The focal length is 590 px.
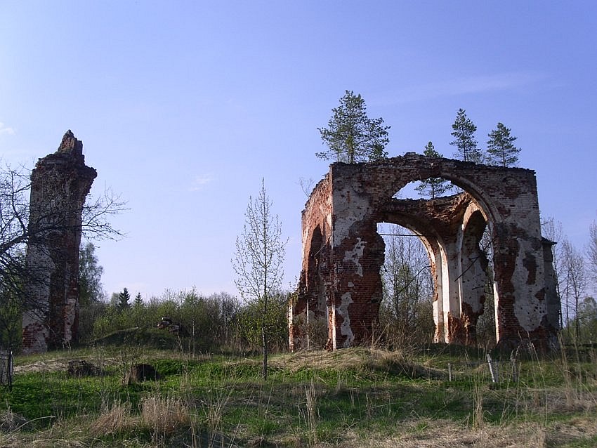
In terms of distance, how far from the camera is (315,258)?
2045 cm

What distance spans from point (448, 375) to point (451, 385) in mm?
1171

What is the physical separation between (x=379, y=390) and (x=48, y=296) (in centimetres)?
1369

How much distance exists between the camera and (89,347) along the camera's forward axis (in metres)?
19.1

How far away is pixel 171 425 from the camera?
715 centimetres

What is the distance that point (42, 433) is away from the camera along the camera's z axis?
679 cm

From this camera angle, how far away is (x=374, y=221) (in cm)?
1652

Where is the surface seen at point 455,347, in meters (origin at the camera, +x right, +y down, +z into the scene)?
(4.39, 3.44, 16.36)

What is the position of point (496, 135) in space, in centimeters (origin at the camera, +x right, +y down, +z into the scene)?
(1076, -478, 3175)

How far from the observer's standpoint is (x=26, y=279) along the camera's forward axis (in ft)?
34.3

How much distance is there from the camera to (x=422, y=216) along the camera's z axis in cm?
2138

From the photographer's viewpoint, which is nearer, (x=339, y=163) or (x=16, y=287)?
(x=16, y=287)

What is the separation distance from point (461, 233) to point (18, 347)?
59.5ft

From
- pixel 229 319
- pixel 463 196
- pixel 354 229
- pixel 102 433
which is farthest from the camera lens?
pixel 229 319

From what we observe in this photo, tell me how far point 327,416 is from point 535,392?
3.27 m

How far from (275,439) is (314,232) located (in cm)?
1301

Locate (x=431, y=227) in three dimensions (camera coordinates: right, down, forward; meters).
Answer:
(5.00, 0.15, 22.00)

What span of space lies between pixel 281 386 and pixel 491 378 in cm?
419

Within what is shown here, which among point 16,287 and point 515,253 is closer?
point 16,287

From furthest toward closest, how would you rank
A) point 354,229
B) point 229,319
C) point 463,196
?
point 229,319 → point 463,196 → point 354,229

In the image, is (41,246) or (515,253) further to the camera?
(515,253)

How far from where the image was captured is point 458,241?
853 inches

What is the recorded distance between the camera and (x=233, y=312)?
31.4 m
